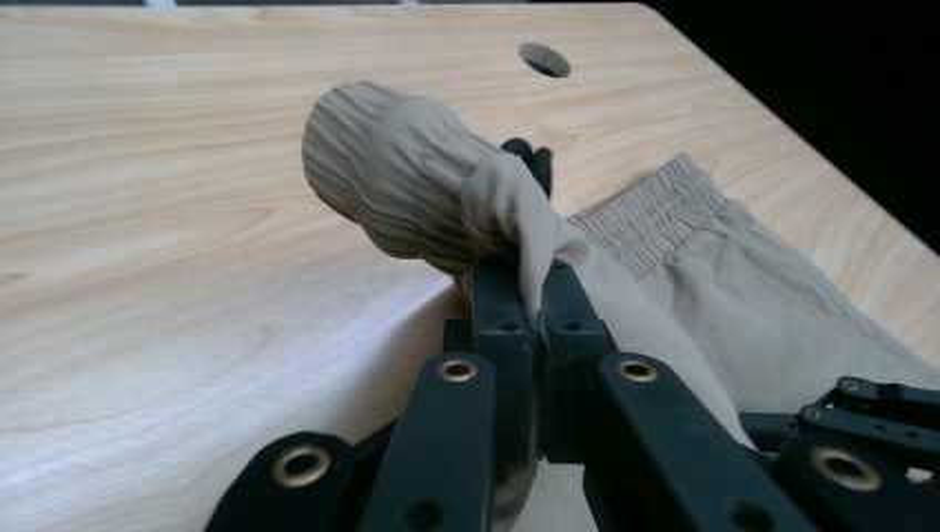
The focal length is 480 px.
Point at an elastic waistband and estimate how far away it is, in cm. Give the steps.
Pixel: (641, 224)
Edge pixels: (630, 186), (676, 246)
Span in pixels = √((676 - 630)² + (246 - 186)²) = 76 px
Real span ≈ 5.2 cm
Depth = focal length × real span / span in pixels = 480 × 5.2 / 76 = 32.8 cm
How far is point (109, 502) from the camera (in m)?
0.156
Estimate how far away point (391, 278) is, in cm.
24.1
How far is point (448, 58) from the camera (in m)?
0.373
